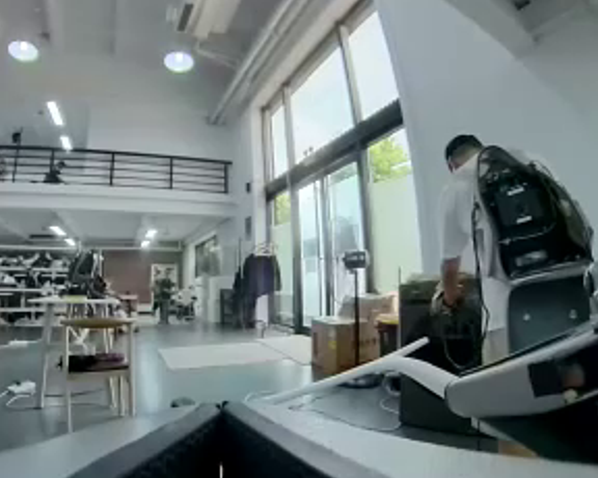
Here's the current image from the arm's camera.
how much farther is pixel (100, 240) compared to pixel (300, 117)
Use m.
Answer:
0.78 metres
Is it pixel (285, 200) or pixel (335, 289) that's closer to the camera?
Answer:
pixel (335, 289)
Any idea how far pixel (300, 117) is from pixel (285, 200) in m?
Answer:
1.34 metres
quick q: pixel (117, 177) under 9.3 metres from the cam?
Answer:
yes
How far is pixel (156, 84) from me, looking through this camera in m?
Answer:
5.57 metres
